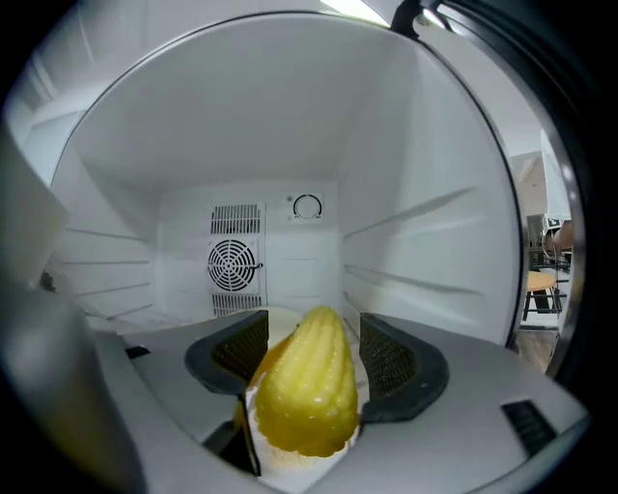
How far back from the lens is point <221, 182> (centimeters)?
20.6 centimeters.

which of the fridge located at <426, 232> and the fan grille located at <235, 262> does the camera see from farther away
The fan grille.

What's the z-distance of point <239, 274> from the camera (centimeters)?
20.9 centimeters.

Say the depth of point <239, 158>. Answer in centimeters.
15.8 centimeters.

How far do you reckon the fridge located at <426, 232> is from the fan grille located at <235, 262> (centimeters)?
23.0 centimeters.

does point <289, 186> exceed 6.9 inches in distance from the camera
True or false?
True.

